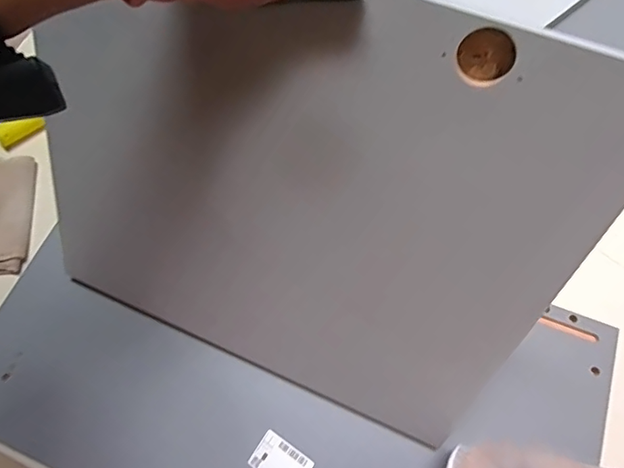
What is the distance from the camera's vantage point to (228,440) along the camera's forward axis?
51.2 centimetres

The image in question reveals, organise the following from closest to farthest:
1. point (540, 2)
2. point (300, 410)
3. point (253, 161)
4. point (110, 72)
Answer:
point (110, 72)
point (253, 161)
point (300, 410)
point (540, 2)

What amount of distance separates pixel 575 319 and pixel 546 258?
0.810 ft

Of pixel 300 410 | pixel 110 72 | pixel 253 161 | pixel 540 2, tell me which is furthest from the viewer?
pixel 540 2

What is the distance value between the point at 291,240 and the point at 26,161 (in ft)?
1.37

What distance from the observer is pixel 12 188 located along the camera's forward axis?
0.60m

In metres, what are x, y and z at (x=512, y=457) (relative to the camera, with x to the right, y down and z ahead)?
(0.174, 0.195, 0.408)

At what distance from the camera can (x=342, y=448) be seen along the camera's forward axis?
1.626ft

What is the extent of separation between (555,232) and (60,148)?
0.44 metres

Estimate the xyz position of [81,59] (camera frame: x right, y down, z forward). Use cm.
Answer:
(-17.7, -13.3, 35.0)

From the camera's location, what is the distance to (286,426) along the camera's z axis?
1.656ft

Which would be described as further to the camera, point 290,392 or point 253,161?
point 290,392

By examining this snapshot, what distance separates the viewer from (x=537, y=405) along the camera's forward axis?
525 mm

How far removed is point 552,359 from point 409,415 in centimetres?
18.8

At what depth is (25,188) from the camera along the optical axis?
60.7cm

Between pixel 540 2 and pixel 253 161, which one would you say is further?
pixel 540 2

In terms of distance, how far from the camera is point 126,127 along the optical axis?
42.6cm

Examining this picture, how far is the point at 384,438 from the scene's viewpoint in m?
0.49

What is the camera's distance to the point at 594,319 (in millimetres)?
561

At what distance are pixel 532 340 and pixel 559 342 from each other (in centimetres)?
2.9

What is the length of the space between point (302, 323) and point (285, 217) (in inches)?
4.86

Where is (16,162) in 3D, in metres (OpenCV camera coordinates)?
(-0.415, -0.101, 0.639)
